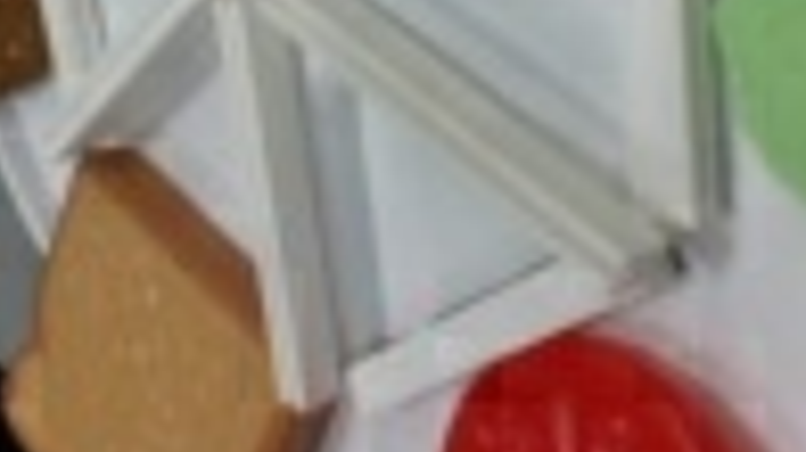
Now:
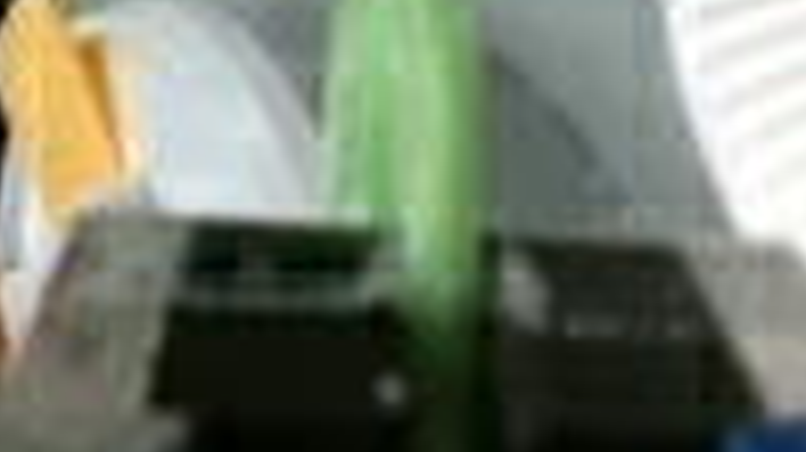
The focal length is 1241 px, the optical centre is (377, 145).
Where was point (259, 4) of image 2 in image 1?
out of view
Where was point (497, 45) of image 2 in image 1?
out of view
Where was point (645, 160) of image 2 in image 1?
out of view
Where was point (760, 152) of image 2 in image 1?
out of view
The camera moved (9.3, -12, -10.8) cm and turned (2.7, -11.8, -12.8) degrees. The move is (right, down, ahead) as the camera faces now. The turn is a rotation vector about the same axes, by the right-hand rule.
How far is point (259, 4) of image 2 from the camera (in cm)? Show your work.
Same point in image 1: out of view, so can't triangulate
Estimated depth ≈ 44.6 cm
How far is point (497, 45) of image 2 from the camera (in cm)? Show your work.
Same point in image 1: out of view, so can't triangulate
Estimated depth ≈ 33.7 cm
